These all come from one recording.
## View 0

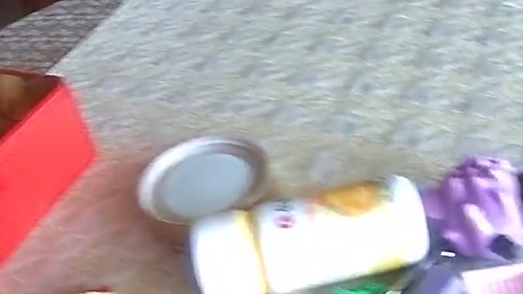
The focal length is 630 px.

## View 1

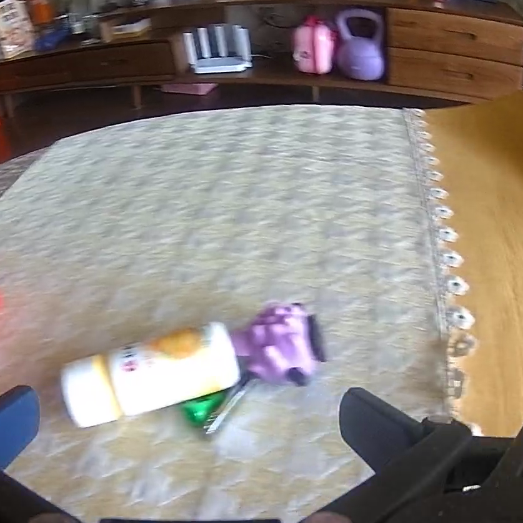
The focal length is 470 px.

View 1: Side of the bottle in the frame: left.
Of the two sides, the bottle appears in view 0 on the right.
